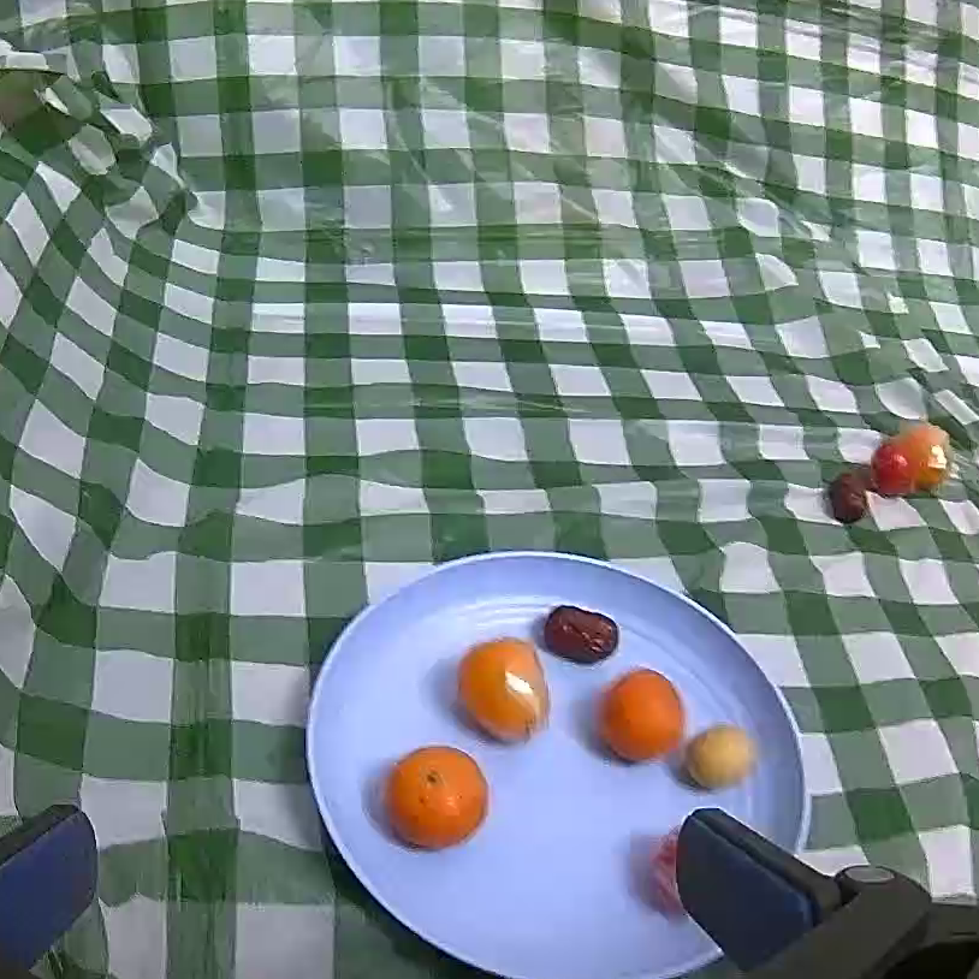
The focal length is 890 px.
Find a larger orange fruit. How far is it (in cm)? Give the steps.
Position in the image: (434, 791)
Endpoints: (384, 797), (487, 797)
Size in the image = 487 - 384 = 103 px
Actual size ≈ 3.7 cm
Distance from the camera = focal length · actual size / size in the image = 890 · 3.7 / 103 = 32.0 cm
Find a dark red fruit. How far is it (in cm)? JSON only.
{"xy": [849, 487], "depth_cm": 46.8}
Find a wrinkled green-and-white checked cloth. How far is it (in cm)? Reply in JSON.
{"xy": [389, 189], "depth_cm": 59.1}
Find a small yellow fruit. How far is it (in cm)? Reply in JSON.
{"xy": [722, 753], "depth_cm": 33.9}
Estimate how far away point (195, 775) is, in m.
0.328
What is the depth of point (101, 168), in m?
0.491
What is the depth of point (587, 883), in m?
0.315
